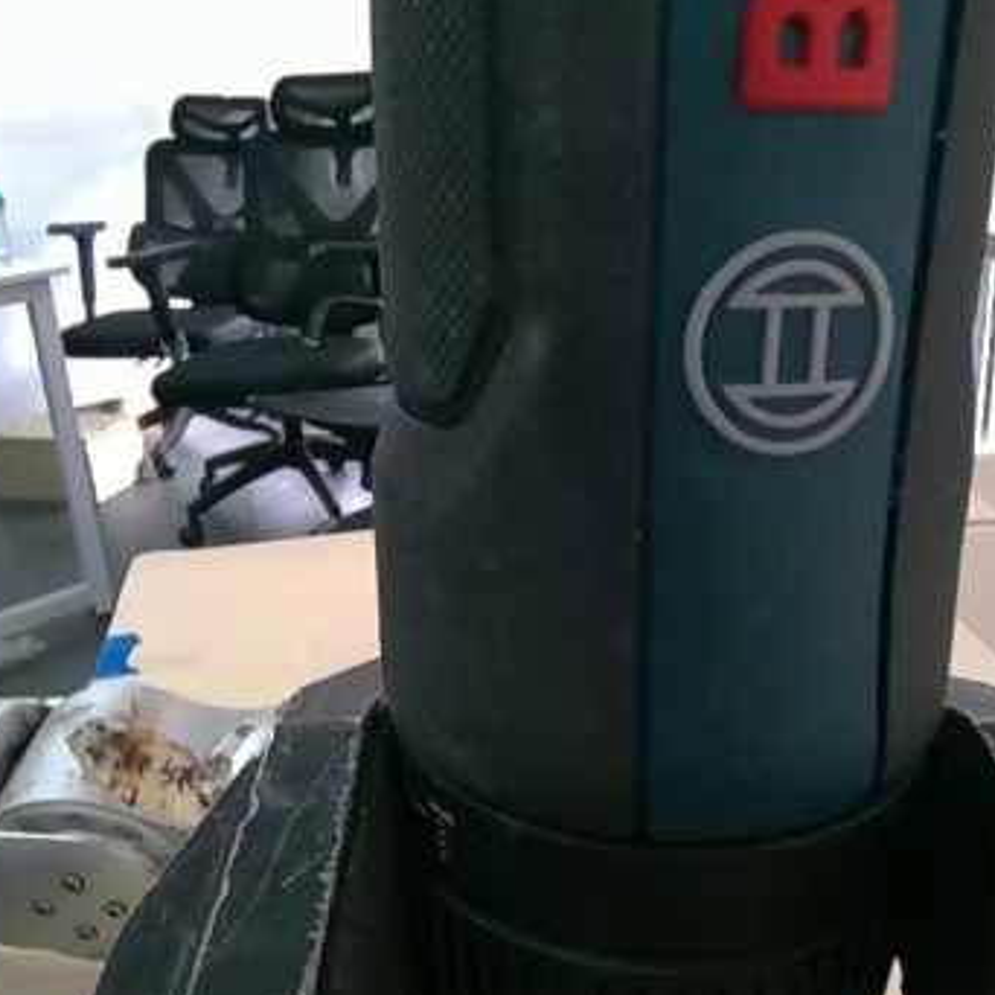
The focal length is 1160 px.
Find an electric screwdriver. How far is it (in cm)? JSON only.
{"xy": [688, 112], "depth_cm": 5.6}
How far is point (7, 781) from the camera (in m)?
0.28
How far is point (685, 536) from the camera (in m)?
0.06
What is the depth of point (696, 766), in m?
0.07
